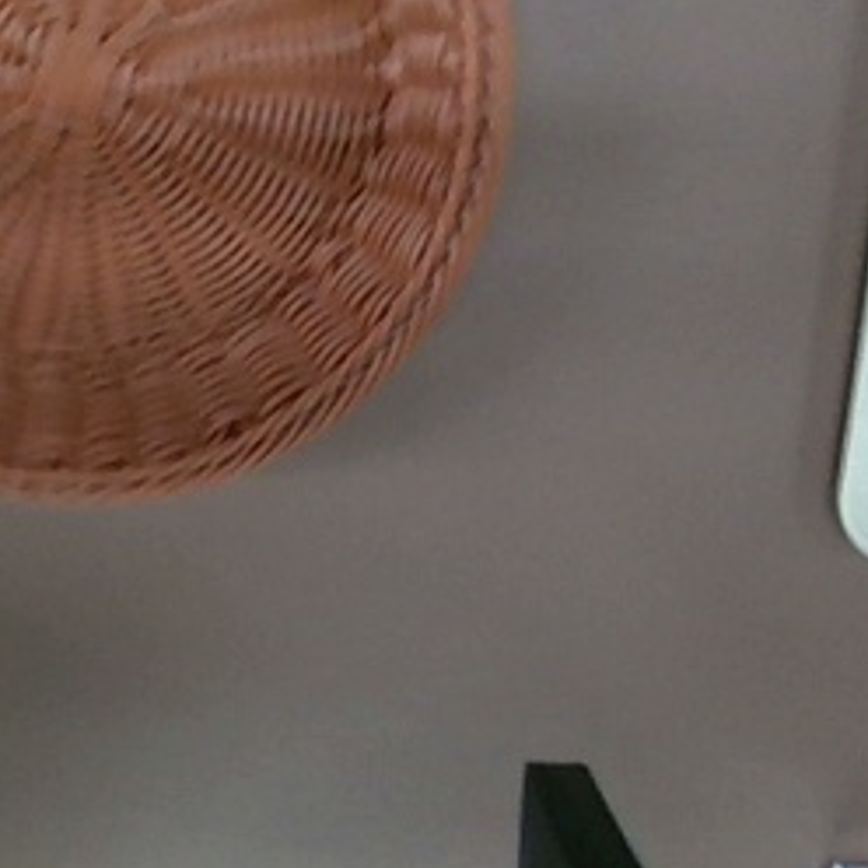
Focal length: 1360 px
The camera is 20 inches above the tabletop.
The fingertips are 14 inches off the tabletop.
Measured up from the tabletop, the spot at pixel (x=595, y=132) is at 0 inches.
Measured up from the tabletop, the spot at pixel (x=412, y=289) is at 2 inches.
